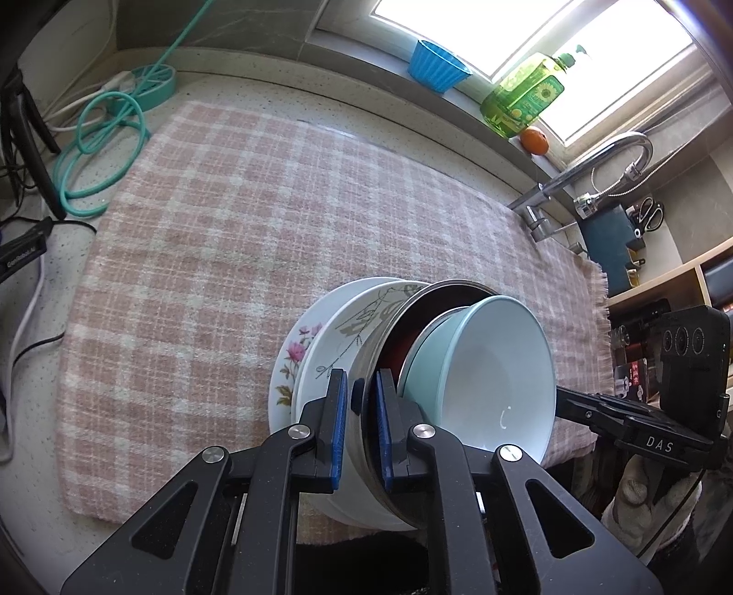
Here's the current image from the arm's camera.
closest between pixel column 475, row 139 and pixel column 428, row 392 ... Pixel column 428, row 392.
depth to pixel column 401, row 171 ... 33 cm.
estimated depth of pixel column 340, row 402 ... 10 cm.
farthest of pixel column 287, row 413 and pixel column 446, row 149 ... Pixel column 446, row 149.
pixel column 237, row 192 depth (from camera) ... 22 cm.
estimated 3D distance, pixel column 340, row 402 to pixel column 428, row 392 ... 3 cm.
